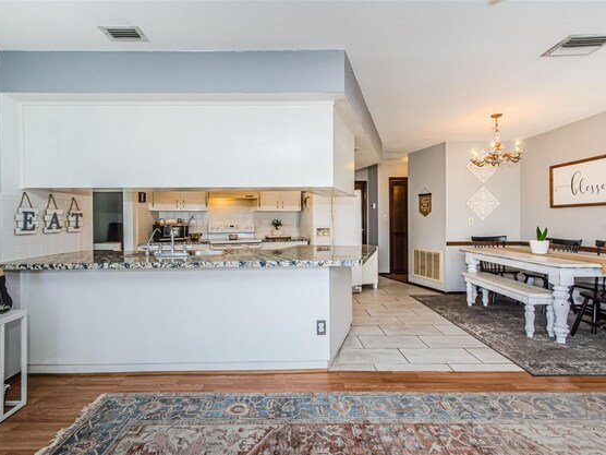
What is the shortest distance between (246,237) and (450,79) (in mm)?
3841

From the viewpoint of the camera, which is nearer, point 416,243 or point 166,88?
point 166,88

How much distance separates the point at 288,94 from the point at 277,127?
0.87 ft

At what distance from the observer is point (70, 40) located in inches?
91.8

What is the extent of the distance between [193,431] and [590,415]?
2.40 meters

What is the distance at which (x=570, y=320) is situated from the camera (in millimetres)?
4184

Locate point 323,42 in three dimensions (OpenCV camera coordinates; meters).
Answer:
(0.14, -1.33, 2.43)

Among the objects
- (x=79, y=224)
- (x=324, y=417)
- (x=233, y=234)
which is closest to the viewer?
(x=324, y=417)

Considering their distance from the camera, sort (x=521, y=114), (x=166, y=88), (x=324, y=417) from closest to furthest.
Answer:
(x=324, y=417) → (x=166, y=88) → (x=521, y=114)

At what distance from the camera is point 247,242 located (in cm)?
548

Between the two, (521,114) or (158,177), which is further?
(521,114)

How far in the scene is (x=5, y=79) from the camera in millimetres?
2460

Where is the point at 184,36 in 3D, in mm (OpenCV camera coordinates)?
(-825, -1327, 2323)

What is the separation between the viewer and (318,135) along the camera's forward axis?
2.74m

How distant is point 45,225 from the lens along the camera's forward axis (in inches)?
113

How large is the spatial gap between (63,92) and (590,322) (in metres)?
5.34

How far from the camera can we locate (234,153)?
270cm

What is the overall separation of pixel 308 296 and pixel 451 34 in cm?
215

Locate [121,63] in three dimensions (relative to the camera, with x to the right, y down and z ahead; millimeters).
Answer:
(-1369, -1232, 2500)

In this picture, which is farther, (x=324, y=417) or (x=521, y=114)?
(x=521, y=114)

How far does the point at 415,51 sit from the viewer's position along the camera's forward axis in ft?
8.51

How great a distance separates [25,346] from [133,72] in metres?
2.06

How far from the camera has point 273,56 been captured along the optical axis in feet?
8.37
